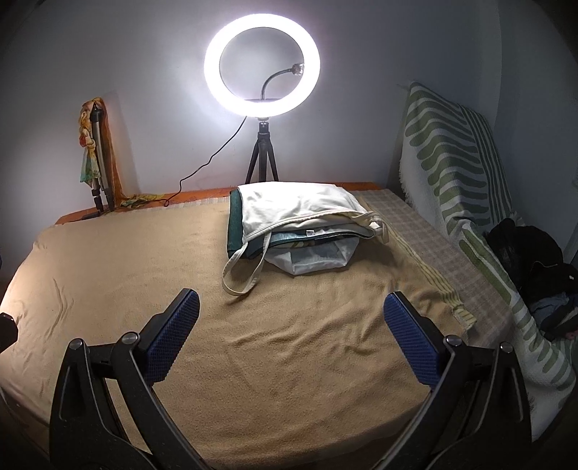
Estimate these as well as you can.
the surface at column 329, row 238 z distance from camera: 15 inches
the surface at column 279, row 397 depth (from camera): 8 inches
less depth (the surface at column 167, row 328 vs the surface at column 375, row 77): The surface at column 167, row 328
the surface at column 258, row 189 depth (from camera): 18 inches
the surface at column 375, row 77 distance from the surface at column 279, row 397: 32 inches
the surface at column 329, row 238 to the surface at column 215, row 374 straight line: 11 inches
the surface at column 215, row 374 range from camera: 8 inches
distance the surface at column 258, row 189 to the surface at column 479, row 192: 30 inches
